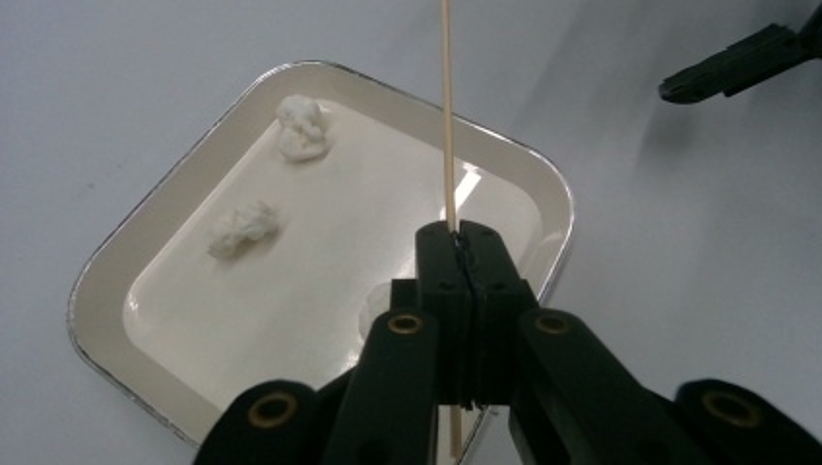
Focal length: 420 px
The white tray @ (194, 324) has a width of 97 mm.
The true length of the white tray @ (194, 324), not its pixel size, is 151 mm.
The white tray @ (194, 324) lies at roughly 161 mm from the camera.
